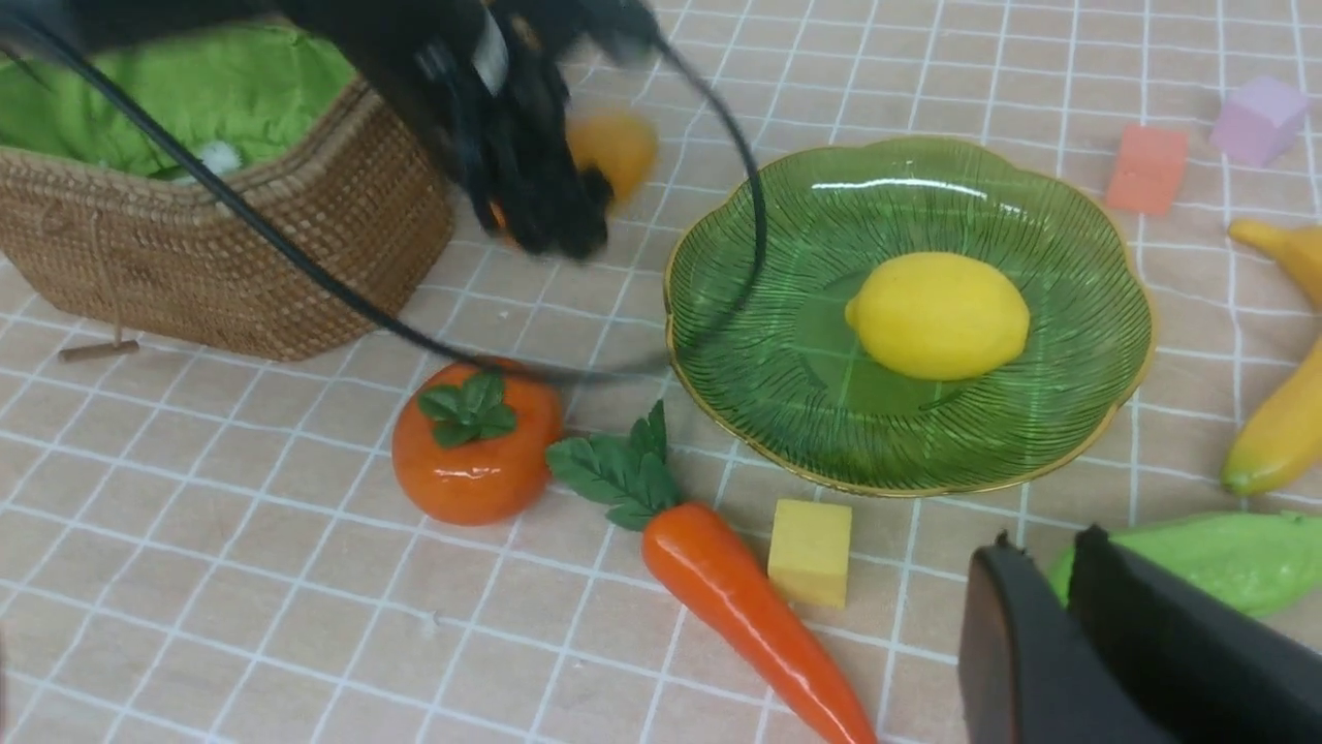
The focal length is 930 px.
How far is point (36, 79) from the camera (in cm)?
57.2
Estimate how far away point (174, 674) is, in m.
0.447
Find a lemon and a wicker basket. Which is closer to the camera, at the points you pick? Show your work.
Lemon: at (938, 308), depth ≈ 45.2 cm
Wicker basket: at (126, 246), depth ≈ 49.8 cm
Compare the depths: 45.2 < 49.8
Closer: lemon
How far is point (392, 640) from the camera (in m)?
0.445
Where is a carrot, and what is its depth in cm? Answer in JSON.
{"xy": [699, 559], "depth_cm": 41.4}
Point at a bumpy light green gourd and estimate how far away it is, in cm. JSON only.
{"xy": [1246, 556], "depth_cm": 38.2}
